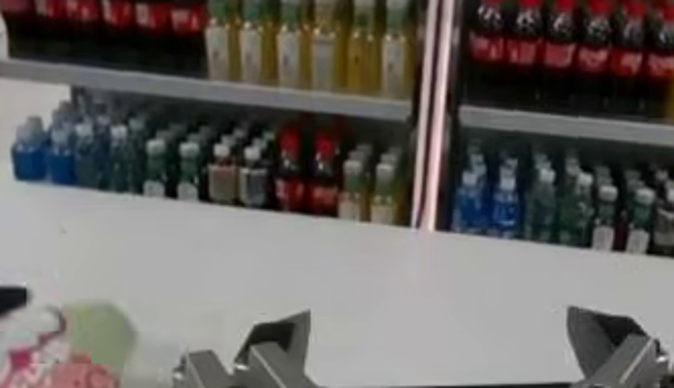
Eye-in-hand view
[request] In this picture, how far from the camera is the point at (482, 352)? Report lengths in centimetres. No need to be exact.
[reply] 42 cm
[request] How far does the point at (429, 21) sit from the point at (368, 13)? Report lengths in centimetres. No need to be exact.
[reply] 19 cm
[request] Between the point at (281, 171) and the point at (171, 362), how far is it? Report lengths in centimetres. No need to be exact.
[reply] 108 cm
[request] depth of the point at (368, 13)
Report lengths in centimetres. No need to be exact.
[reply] 138 cm
